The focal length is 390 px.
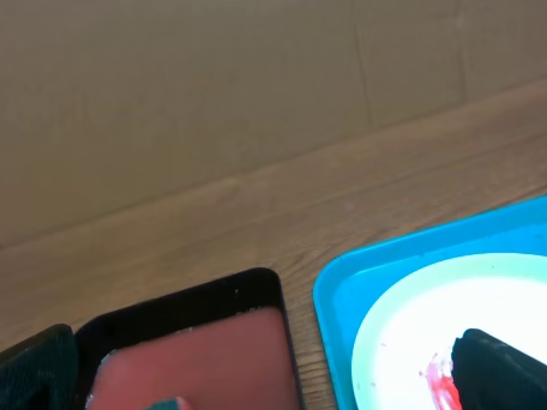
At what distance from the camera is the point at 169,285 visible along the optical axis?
0.42 metres

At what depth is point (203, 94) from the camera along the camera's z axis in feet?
1.90

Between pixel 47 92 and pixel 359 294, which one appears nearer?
pixel 359 294

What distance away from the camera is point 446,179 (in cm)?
44.3

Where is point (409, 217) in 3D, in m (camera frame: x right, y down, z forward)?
(0.140, 0.013, 0.403)

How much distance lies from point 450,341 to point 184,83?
478 mm

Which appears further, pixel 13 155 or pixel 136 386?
pixel 13 155

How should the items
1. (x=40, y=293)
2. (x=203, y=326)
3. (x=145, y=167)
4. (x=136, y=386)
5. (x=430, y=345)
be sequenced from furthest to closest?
(x=145, y=167) → (x=40, y=293) → (x=203, y=326) → (x=136, y=386) → (x=430, y=345)

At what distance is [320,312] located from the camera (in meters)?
0.31

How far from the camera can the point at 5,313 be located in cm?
47.8

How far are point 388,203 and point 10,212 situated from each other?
609 mm

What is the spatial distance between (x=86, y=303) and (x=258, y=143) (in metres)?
0.34

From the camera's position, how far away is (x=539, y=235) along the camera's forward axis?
1.065 ft

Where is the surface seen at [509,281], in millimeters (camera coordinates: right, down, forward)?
(171, 55, 282)

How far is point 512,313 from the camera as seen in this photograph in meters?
0.27

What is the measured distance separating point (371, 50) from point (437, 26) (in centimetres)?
9.8

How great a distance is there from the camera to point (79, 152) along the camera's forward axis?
605 mm

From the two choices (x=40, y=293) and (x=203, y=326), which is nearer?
(x=203, y=326)

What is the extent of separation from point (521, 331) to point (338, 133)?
0.42m

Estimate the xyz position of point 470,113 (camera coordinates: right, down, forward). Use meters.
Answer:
(0.287, -0.134, 0.570)

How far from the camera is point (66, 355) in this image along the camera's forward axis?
0.291 feet

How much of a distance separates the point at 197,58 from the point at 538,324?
1.645ft

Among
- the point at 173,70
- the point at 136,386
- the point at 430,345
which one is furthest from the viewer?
the point at 173,70
